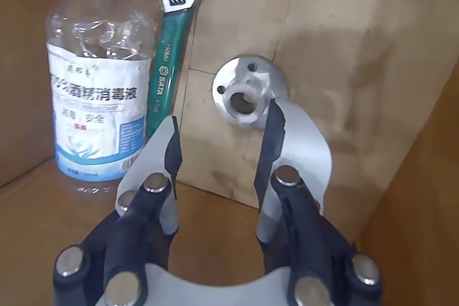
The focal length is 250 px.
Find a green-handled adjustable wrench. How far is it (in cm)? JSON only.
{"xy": [176, 28], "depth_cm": 17.8}
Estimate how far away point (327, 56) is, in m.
0.165
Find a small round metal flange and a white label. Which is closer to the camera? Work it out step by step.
Small round metal flange: pixel (244, 97), depth ~ 18.6 cm
White label: pixel (99, 75), depth ~ 14.8 cm
Compare the depths: 14.8 < 18.6
Answer: white label
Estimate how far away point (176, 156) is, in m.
0.113
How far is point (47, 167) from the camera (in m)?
0.221
